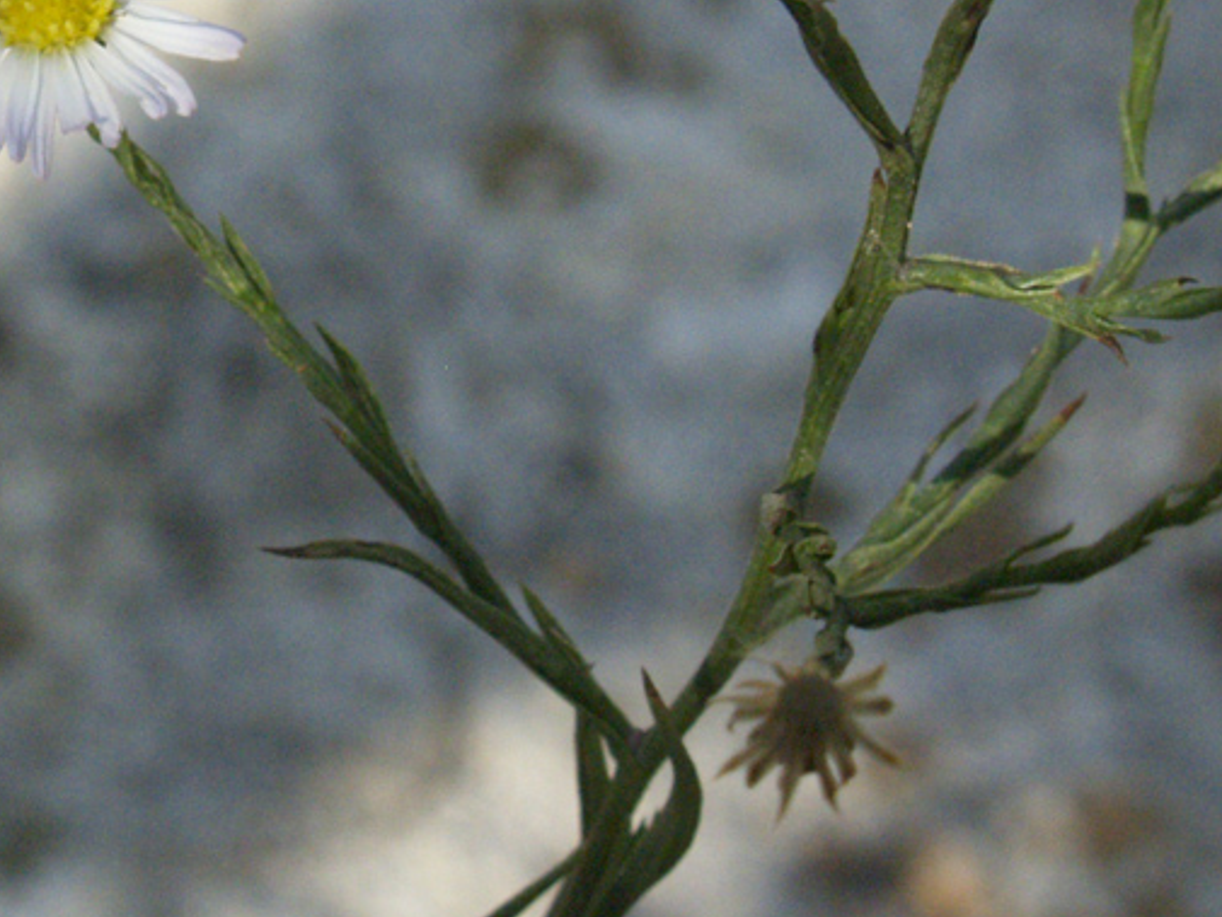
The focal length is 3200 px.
The length of the narrow green leaf at (487, 623) is what?
=> 1.7 cm.
